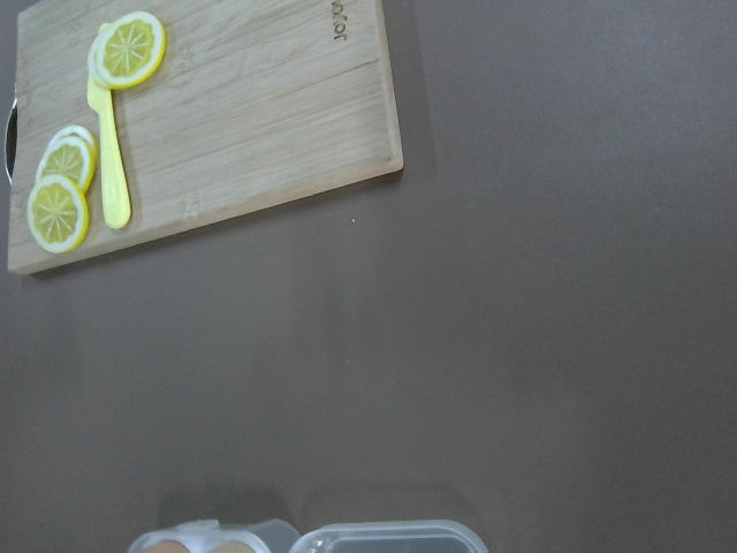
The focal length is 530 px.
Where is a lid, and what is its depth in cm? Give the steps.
Position in the image: (416, 536)
Edge pixels: (302, 536), (478, 536)
Span in pixels = 478 - 302 = 176 px
Physical span ≈ 8.8 cm
Depth = focal length · physical span / span in pixels = 530 · 8.8 / 176 = 26.5 cm
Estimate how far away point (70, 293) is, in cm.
40.9
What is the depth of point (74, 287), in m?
0.408
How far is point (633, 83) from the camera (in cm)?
26.8
